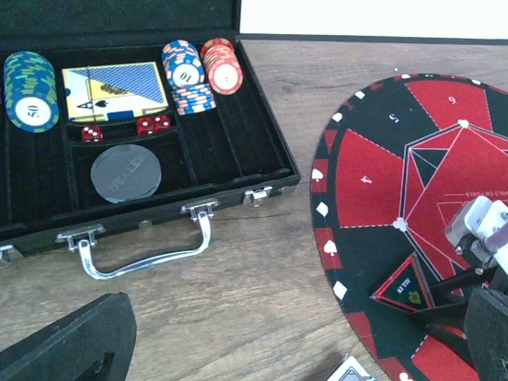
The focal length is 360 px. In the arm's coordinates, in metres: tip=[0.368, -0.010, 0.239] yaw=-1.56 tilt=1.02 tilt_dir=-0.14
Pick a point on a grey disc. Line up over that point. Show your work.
Grey disc: pixel (125, 173)
Spot straight below the gripper: (233, 379)
Gap right in the image ≈ -0.114 m
Gap up in the image ≈ 0.165 m
Image right, in the arm's axes = (cos(yaw), sin(yaw)) = (cos(-1.56), sin(-1.56)) = (0.011, -1.000)
Image up, in the arm's axes = (-sin(yaw), cos(yaw)) = (1.000, 0.011)
Move = gap right × image right + gap up × image up = -0.114 × (0.011, -1.000) + 0.165 × (1.000, 0.011) = (0.164, 0.116) m
New position = tip + move = (0.368, -0.010) + (0.164, 0.116) = (0.532, 0.106) m
Length of the move = √(0.164² + 0.116²) = 0.201 m
Lined up to begin with (within 0.02 m)? 0.201 ≥ 0.02, so no
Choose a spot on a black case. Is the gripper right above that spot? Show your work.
Black case: pixel (107, 10)
Spot straight below the gripper: (233, 379)
Gap right in the image ≈ -0.163 m
Gap up in the image ≈ 0.325 m
Image right, in the arm's axes = (cos(yaw), sin(yaw)) = (cos(-1.56), sin(-1.56)) = (0.011, -1.000)
Image up, in the arm's axes = (-sin(yaw), cos(yaw)) = (1.000, 0.011)
Move = gap right × image right + gap up × image up = -0.163 × (0.011, -1.000) + 0.325 × (1.000, 0.011) = (0.323, 0.167) m
New position = tip + move = (0.368, -0.010) + (0.323, 0.167) = (0.691, 0.157) m
Length of the move = √(0.323² + 0.167²) = 0.364 m
Lined up (within 0.02 m)? 0.364 ≥ 0.02, so no
